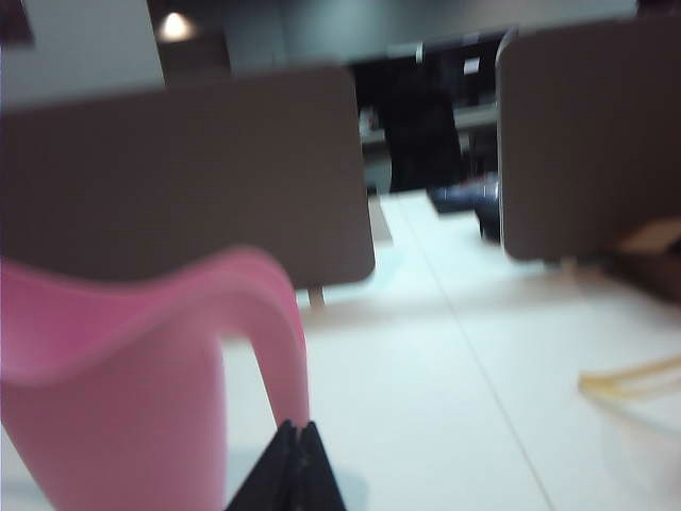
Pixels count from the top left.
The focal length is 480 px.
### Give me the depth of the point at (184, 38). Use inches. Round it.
~230in.

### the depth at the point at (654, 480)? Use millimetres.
~371mm.

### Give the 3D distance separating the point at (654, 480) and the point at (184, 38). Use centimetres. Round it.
~649cm.

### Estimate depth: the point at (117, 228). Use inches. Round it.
~28in.

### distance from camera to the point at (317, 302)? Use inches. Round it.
~31in.

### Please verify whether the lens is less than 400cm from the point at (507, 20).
Nope.

